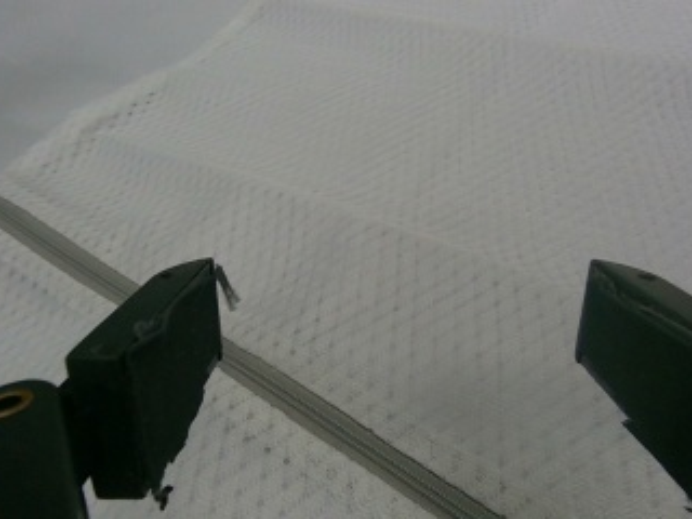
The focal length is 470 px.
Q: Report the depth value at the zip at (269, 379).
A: 160 millimetres
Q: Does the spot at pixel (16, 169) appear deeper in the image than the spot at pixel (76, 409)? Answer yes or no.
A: yes
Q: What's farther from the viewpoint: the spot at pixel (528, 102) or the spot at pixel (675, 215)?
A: the spot at pixel (528, 102)
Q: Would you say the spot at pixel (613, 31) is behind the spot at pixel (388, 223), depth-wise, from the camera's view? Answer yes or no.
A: yes
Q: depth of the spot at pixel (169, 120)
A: 267 millimetres
